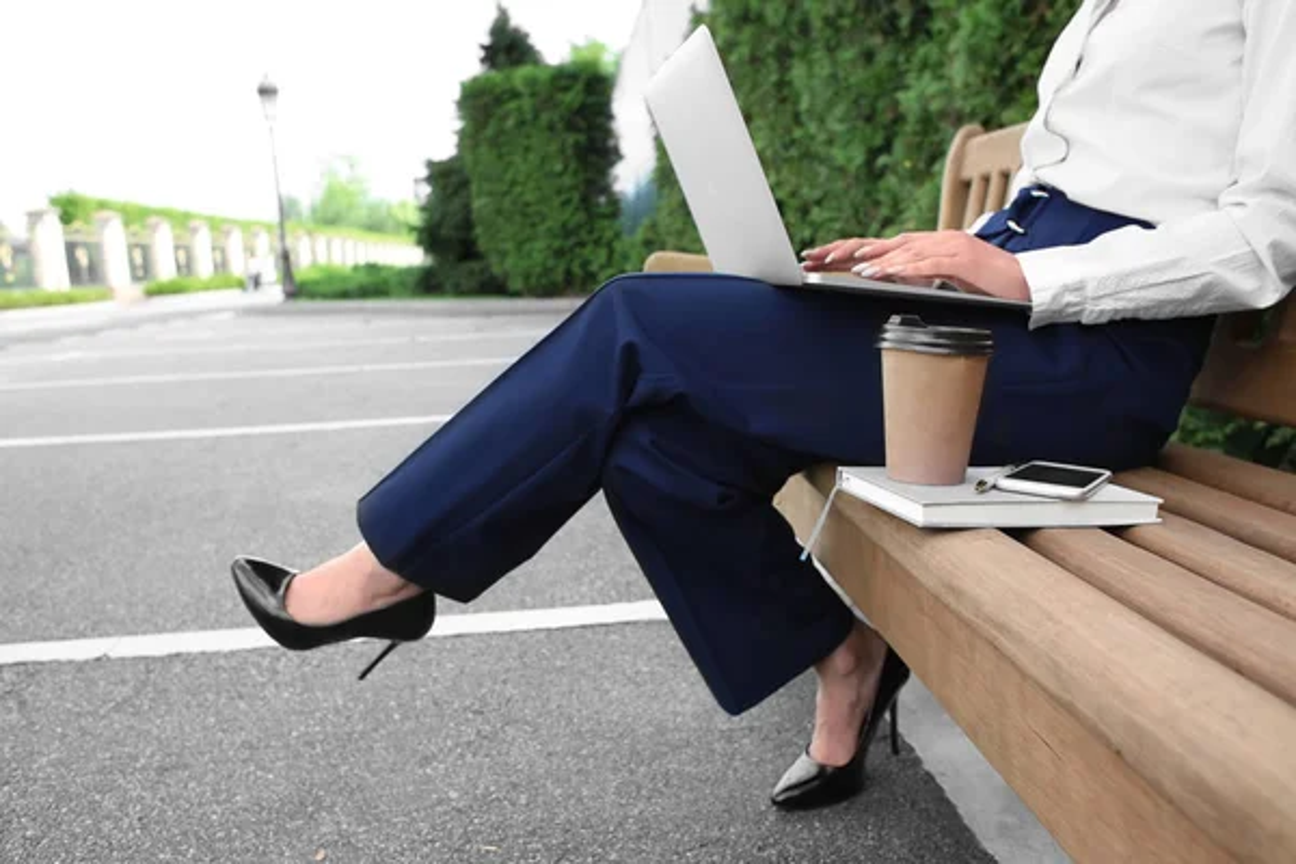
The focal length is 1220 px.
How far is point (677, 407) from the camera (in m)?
0.982
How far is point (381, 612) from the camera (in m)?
1.084
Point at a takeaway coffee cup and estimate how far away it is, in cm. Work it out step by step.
Location: (932, 398)
Opposite edges: (927, 484), (934, 327)
Apparent span = √((934 − 927)² + (484 − 327)²) = 157 px
True span ≈ 11.7 cm
Distance from the camera = focal length × true span ÷ apparent span = 1220 × 11.7 ÷ 157 = 90.9 cm
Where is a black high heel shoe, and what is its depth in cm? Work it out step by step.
Location: (305, 636)
Opposite edges: (238, 595), (426, 633)
Apparent span = √((426 − 238)² + (633 − 595)²) = 192 px
True span ≈ 17.4 cm
Distance from the camera = focal length × true span ÷ apparent span = 1220 × 17.4 ÷ 192 = 110.6 cm
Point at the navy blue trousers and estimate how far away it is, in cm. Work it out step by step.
Location: (741, 433)
Opposite edges: (359, 523), (1208, 329)
Apparent span = √((1208 − 359)² + (523 − 329)²) = 871 px
True span ≈ 71.6 cm
Distance from the camera = focal length × true span ÷ apparent span = 1220 × 71.6 ÷ 871 = 100.3 cm
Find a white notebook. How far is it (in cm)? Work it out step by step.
Location: (994, 502)
Opposite edges: (839, 484), (1158, 519)
Apparent span = √((1158 − 839)² + (519 − 484)²) = 321 px
True span ≈ 23.4 cm
Distance from the camera = focal length × true span ÷ apparent span = 1220 × 23.4 ÷ 321 = 88.9 cm
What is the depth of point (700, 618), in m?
1.048
